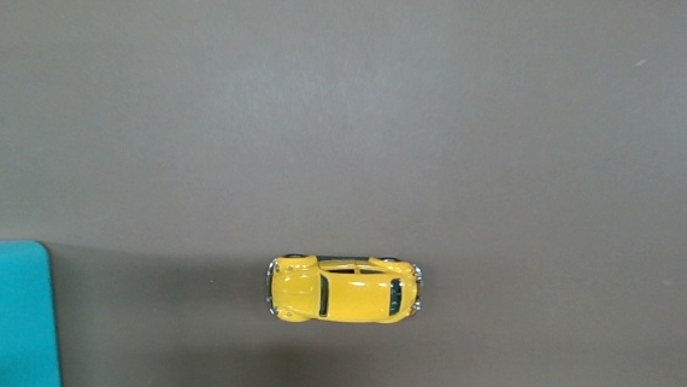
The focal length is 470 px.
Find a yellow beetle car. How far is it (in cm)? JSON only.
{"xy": [342, 289], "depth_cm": 31.5}
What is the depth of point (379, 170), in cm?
33.8
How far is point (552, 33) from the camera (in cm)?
32.5
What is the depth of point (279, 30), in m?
0.322
